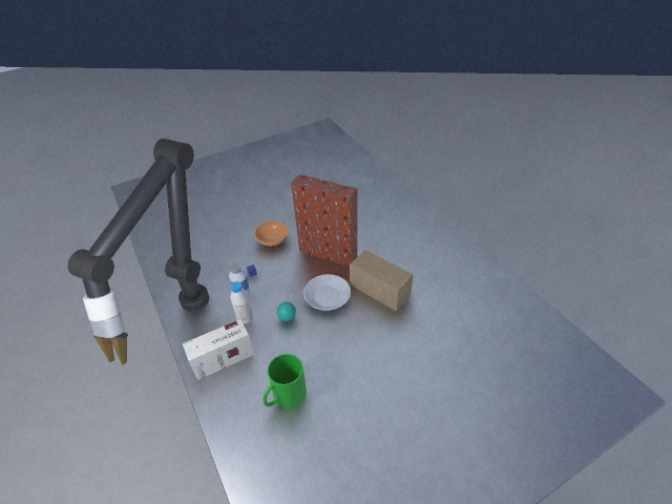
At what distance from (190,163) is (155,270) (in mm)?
502

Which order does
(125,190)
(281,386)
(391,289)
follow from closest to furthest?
(281,386), (391,289), (125,190)

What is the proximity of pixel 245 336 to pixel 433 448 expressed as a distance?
0.539 m

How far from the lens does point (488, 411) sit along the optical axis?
1.133 m

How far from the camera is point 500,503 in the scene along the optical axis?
0.985m

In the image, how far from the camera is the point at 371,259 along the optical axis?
4.551 ft

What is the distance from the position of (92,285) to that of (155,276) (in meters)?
0.429

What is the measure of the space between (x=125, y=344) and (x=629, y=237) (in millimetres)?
2512

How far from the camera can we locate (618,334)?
204.0 centimetres

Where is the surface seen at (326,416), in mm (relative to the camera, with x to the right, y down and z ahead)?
(-25, 408, 1138)

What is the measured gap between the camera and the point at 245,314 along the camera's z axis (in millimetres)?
1322

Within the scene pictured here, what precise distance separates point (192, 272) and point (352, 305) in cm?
47.5

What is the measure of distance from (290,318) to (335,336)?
140 mm

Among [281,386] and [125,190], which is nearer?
[281,386]

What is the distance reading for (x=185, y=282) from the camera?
51.99 inches

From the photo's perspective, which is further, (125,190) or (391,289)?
(125,190)

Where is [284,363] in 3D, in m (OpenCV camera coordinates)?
(-0.132, 0.283, 1.162)

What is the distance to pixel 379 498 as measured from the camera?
100.0 cm

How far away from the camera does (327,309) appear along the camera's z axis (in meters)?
1.349

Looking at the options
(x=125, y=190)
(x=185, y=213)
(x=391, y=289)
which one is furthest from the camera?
(x=125, y=190)

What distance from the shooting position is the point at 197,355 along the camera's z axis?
116.4 centimetres

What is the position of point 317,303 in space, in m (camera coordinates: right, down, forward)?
(-0.055, 0.157, 1.385)
